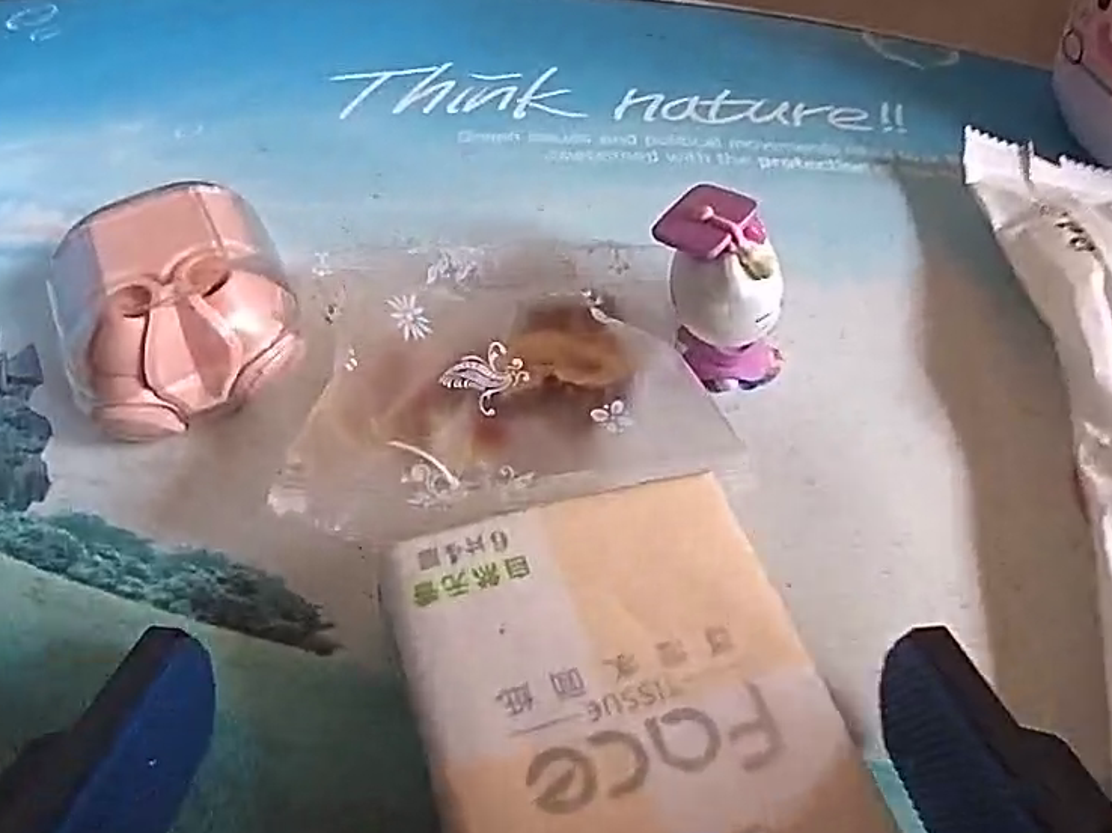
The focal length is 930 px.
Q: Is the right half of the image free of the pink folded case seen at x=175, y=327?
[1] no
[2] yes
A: [2]
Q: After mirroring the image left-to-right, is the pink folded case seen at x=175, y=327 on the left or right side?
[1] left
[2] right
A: [2]
